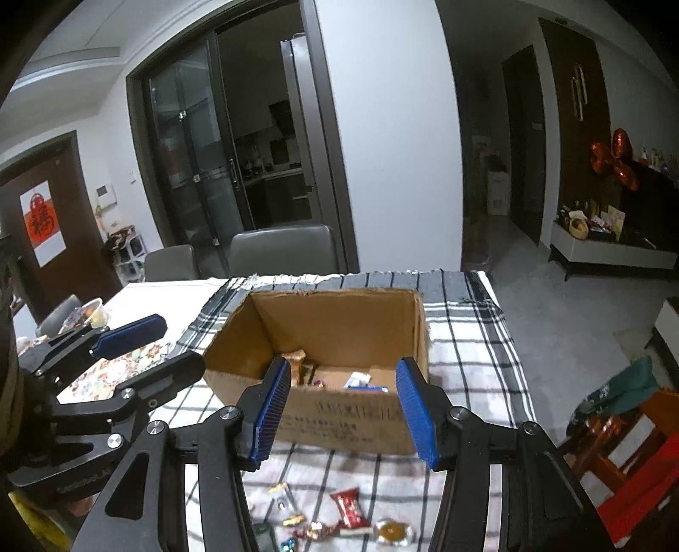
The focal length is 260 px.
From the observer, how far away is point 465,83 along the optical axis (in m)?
2.251

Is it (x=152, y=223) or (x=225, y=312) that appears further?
(x=152, y=223)

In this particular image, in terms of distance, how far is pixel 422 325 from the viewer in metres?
0.247

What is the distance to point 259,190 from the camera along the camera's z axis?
3.282m

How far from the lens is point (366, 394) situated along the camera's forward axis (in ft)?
0.628

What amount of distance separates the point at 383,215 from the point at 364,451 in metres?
1.218

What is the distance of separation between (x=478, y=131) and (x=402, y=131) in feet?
8.150

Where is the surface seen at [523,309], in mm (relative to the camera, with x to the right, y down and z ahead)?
(1180, 110, 1425)

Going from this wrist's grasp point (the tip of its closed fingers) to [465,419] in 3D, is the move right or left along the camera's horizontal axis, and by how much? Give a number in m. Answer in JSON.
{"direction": "right", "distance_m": 0.039}

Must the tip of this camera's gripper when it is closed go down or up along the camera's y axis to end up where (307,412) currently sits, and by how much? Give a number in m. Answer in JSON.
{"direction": "down", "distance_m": 0.077}

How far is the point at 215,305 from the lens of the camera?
639mm

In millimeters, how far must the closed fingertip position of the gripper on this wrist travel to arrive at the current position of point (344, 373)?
274

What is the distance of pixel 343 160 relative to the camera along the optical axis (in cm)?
119.2

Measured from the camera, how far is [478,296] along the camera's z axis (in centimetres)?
50.3

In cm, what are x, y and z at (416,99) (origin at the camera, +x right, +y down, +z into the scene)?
(33.8, -89.5, 93.9)

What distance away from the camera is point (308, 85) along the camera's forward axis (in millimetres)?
1089

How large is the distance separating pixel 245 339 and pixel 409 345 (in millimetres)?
224

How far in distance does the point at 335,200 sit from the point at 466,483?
1.473 metres

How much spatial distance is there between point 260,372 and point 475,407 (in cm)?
31.4

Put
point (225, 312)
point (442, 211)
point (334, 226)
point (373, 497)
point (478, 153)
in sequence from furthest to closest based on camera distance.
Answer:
point (478, 153), point (334, 226), point (442, 211), point (225, 312), point (373, 497)

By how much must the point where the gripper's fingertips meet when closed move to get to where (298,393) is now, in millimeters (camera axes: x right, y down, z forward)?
(-40, 50, 81)

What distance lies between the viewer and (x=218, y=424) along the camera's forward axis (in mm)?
69

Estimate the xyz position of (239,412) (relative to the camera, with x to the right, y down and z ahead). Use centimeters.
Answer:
(-3.5, 4.0, 7.6)

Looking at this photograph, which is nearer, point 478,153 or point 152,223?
point 152,223

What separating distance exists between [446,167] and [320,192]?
2.554ft

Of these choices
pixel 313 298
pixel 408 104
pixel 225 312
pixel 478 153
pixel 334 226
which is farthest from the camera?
pixel 478 153
